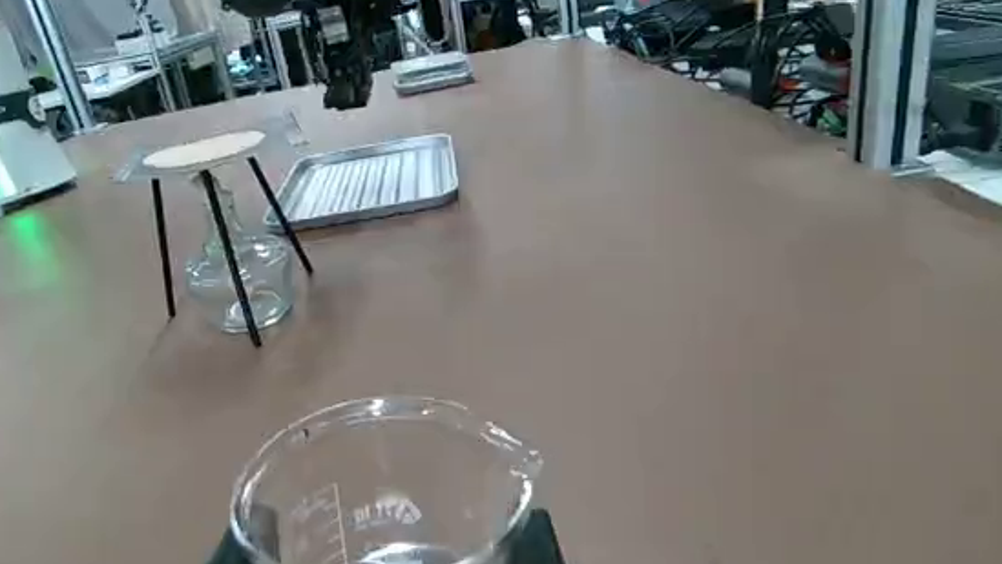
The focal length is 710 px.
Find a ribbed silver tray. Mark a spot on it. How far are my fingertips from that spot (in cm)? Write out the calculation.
Where the fingertips would meet: at (398, 533), depth ≈ 15.6 cm
Ribbed silver tray: at (380, 181), depth ≈ 76.8 cm
Ahead = object depth − fingertip depth = 76.8 − 15.6 = 61.2 cm
Right of the fingertips ≈ -5.3 cm
Down from the fingertips ≈ -16.8 cm
Total distance = √(ahead² + right² + down²) = √(61.2² + (-5.3)² + (-16.8)²) = 63.7 cm
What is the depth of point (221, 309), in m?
0.501
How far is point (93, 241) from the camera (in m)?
0.794
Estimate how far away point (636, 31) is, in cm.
129.9
